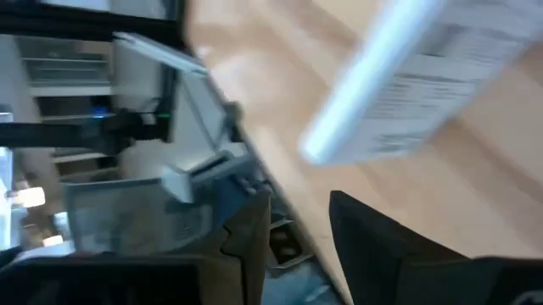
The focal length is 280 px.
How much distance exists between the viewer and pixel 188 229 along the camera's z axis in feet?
4.394

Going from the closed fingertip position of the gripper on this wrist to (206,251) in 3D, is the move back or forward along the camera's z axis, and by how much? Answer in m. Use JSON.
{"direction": "back", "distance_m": 0.049}

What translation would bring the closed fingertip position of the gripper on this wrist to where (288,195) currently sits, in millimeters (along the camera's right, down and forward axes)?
(8, 27, 202)

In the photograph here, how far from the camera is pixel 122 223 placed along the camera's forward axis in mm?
1124

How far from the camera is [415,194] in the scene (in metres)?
0.188

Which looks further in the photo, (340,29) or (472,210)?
(340,29)

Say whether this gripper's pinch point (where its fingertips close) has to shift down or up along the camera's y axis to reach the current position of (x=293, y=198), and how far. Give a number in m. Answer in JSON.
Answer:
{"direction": "down", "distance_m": 0.030}

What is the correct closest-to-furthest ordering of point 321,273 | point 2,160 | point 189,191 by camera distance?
point 321,273 < point 189,191 < point 2,160

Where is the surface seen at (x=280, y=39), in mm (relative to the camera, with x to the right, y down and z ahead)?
(8, -119, 283)

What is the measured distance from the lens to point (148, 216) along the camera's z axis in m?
1.177

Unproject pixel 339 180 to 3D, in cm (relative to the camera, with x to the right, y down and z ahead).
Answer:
(5.9, 2.3, 24.4)

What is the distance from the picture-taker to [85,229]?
106.0 centimetres

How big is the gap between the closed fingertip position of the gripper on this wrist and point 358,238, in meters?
0.034

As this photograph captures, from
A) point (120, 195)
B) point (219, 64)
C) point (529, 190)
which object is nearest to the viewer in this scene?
point (529, 190)

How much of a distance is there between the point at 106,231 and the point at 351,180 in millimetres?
1179

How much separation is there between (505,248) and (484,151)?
0.055 meters

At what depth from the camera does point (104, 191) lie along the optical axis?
1.032 meters

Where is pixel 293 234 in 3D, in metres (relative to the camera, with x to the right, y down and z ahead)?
(0.021, 0.083, 0.287)

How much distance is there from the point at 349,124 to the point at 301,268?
20.3 centimetres

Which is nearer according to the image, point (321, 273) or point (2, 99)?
point (321, 273)

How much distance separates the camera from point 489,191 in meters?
0.152

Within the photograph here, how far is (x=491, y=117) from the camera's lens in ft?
0.481

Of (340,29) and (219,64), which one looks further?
(219,64)

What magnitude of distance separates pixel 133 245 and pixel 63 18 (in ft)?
3.419

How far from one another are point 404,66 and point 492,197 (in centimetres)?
10.1

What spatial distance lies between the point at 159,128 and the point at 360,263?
64.7cm

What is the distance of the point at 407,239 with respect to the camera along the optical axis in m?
0.066
